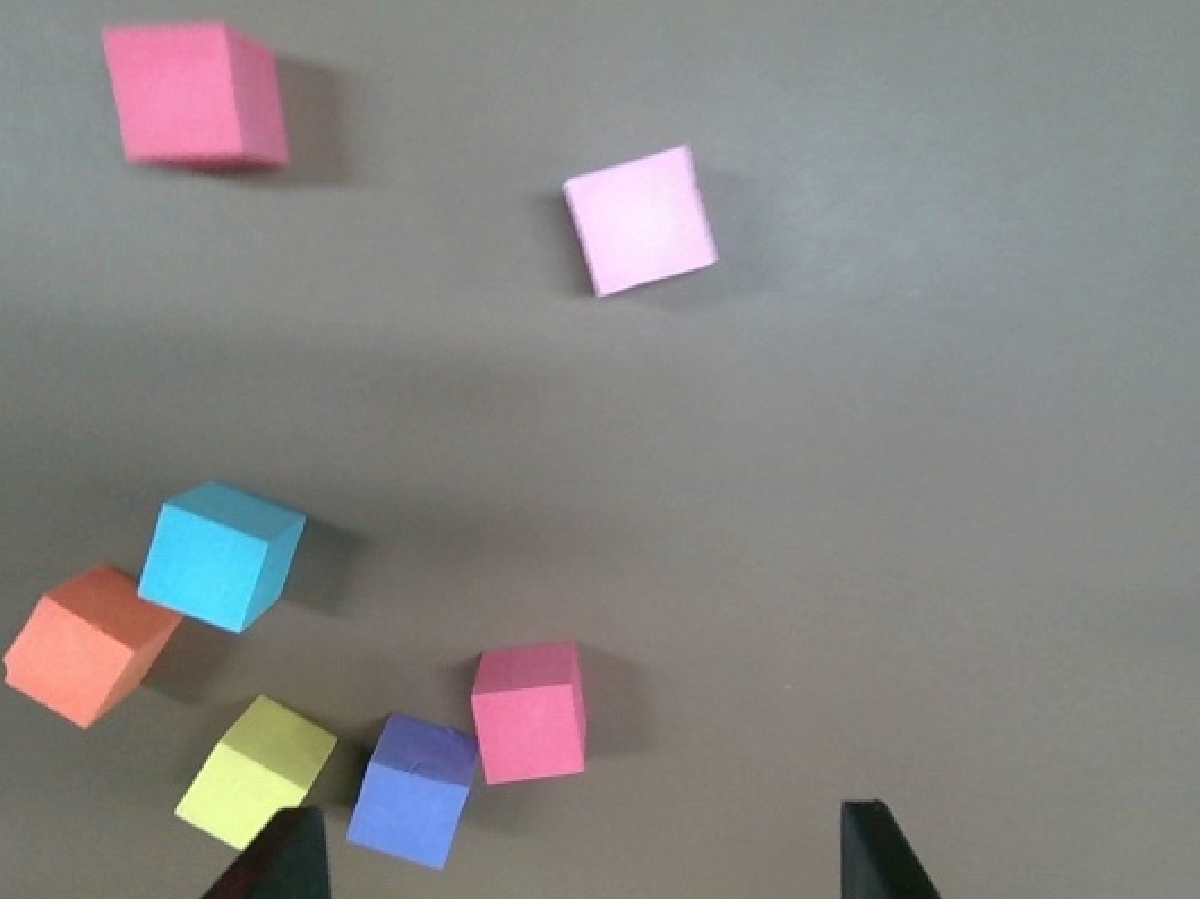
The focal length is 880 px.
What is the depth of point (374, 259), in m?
0.501
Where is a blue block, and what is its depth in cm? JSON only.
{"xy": [223, 546], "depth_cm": 48.1}
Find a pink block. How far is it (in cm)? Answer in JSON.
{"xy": [641, 220], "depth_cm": 44.5}
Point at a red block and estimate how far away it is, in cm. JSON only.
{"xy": [530, 716], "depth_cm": 50.9}
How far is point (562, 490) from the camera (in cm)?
53.6
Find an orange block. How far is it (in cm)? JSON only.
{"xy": [91, 639], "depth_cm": 49.4}
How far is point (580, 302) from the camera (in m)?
0.508
